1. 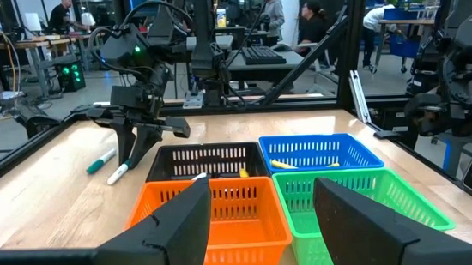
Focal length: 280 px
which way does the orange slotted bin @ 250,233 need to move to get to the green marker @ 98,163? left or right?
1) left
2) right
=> 1) left
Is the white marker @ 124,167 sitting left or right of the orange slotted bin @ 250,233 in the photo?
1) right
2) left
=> 2) left
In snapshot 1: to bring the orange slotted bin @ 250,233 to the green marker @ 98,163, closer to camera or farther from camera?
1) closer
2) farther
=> 2) farther
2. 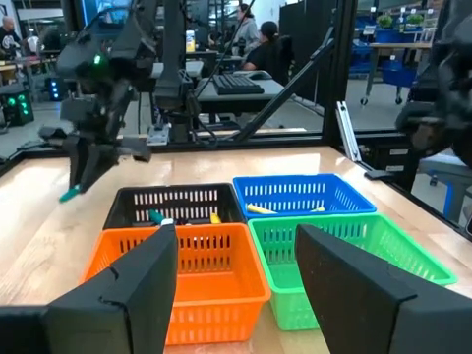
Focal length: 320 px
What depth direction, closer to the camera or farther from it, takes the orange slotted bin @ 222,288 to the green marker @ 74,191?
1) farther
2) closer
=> 1) farther
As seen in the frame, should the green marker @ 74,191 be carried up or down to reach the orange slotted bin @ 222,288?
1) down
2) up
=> 1) down
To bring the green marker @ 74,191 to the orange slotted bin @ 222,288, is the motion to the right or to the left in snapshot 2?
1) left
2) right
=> 2) right
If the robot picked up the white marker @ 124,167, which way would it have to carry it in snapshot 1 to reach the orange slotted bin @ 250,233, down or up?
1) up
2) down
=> 2) down
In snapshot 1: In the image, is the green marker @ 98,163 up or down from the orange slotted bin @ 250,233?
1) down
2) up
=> 2) up
